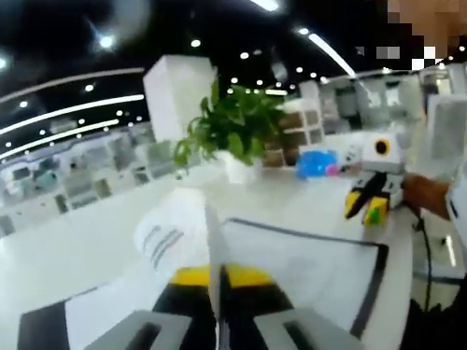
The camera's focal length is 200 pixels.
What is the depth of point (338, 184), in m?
0.461
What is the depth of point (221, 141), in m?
0.613
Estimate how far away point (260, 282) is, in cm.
8.3
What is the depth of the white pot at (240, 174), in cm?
68.9
